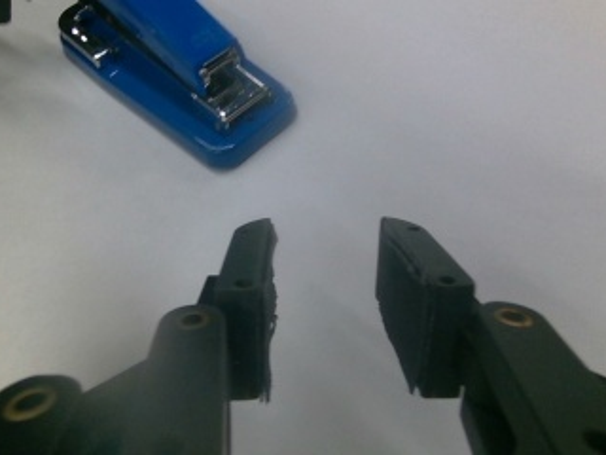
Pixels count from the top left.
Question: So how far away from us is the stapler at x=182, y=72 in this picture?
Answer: around 15.9 cm

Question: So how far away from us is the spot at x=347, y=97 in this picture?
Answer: around 18.9 cm

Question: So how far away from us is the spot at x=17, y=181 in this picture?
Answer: around 17.3 cm

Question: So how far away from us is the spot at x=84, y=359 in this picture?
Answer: around 13.5 cm

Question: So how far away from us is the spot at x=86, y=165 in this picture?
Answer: around 17.5 cm

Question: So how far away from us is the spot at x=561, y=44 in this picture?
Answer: around 20.1 cm

